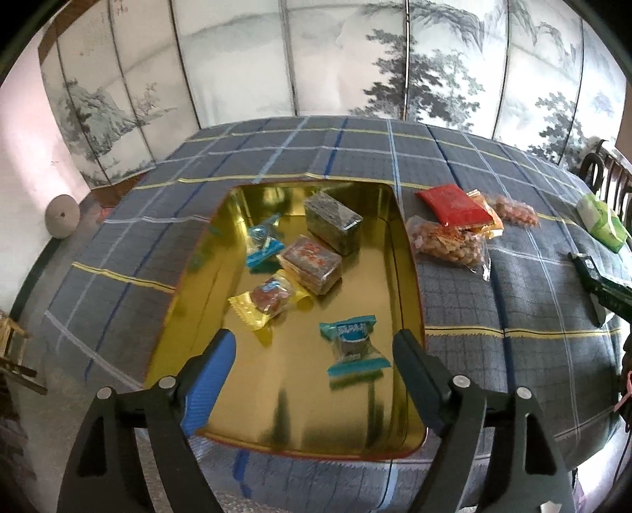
I'd like to know which is nearer the camera: the spot at 147,207 or the spot at 435,366. The spot at 435,366.
For the spot at 478,98 and the spot at 504,158, which is farther from the camera? The spot at 478,98.
How far into the scene is the spot at 207,139, counting from the camera (centimeters)? Roughly 52.5 cm.
The spot at 254,188 — depth (centimeters)? Roughly 24.9 cm.
Taking 20 cm as the threshold, is the spot at 348,152 beyond it from the camera? Yes.
